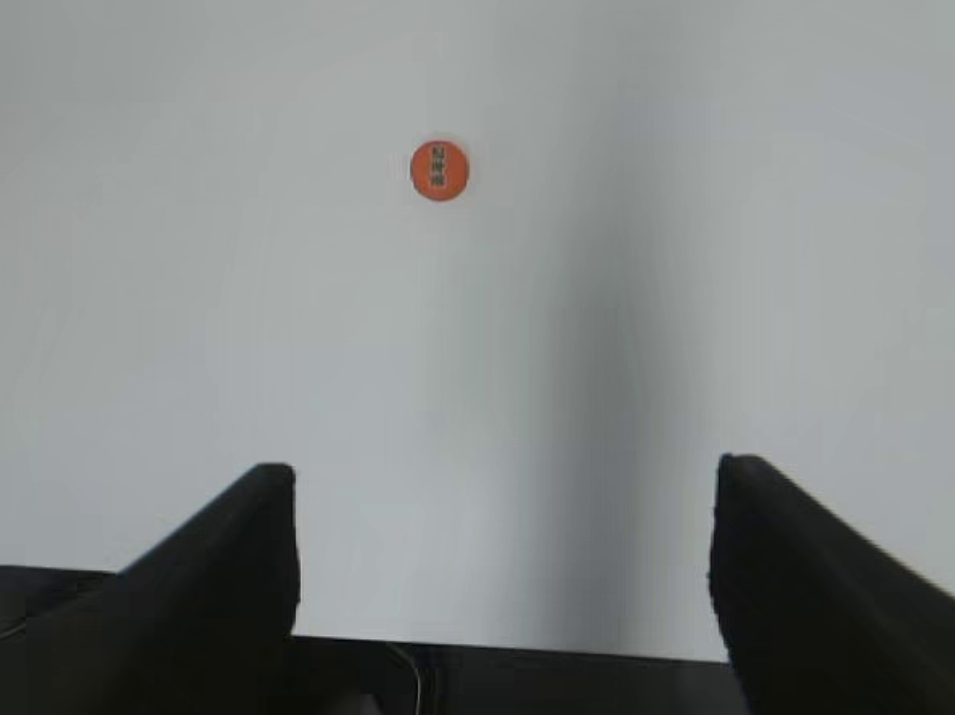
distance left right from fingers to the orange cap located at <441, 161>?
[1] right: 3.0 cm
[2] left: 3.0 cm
2

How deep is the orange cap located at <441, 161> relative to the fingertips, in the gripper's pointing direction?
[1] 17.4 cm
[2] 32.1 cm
2

